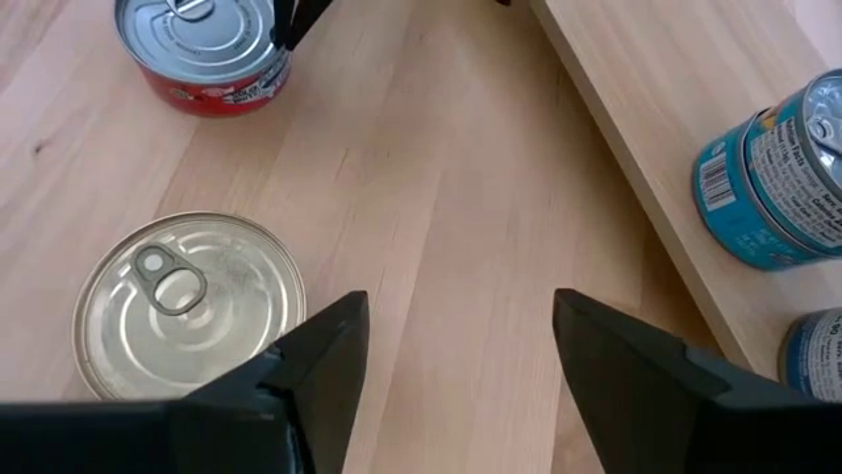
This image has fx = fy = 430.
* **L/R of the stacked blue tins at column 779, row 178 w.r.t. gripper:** right
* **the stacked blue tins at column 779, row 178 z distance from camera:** 19.4 cm
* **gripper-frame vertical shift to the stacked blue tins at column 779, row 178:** 1.3 cm up
